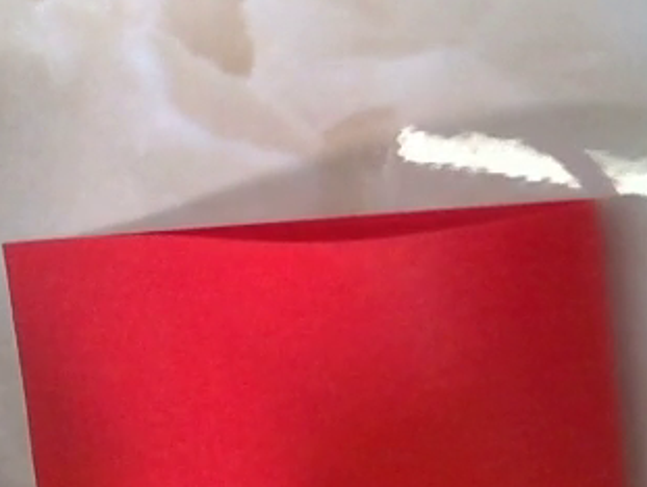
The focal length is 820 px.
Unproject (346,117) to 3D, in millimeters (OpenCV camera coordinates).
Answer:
(2, -12, 79)

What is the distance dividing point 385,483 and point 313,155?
0.03m

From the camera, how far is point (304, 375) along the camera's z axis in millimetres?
81

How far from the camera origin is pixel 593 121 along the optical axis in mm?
64

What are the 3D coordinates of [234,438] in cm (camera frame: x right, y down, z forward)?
(-1.0, 2.2, 8.9)

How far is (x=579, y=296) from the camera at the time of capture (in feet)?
0.21

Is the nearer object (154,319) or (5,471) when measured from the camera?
(154,319)

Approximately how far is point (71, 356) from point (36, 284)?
0.040 feet

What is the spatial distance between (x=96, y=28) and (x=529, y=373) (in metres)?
0.07

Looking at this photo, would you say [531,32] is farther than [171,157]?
No

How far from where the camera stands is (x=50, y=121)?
0.11 m

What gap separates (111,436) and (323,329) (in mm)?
41

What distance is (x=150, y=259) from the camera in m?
0.10

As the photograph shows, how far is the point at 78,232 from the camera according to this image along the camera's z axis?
0.11 metres

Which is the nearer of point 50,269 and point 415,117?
point 415,117

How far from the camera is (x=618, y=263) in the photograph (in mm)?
64

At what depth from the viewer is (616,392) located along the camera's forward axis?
2.52 inches
